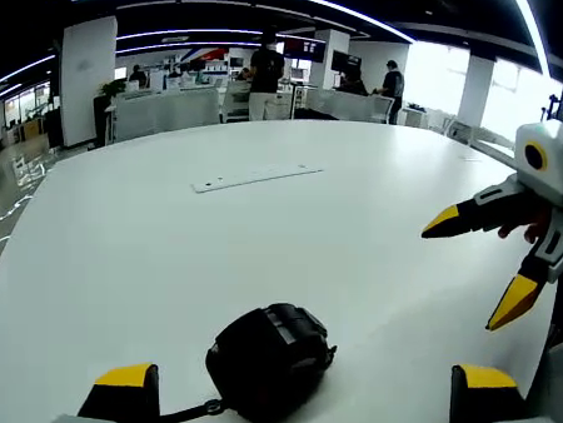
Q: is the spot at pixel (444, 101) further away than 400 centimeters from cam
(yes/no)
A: yes
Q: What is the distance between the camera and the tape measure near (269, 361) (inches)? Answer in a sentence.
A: Relative to the camera, the tape measure near (269, 361) sits at a depth of 5.3 inches.
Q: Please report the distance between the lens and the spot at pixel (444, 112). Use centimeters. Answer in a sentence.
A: The spot at pixel (444, 112) appears at a camera distance of 478.8 centimeters.
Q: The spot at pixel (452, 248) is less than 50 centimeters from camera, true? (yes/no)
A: yes
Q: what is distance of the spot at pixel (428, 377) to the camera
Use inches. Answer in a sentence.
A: From the lens, the spot at pixel (428, 377) is about 7.3 inches away.
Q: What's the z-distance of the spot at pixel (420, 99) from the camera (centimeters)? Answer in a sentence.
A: Looking through the camera, the spot at pixel (420, 99) is about 520.5 centimeters away.
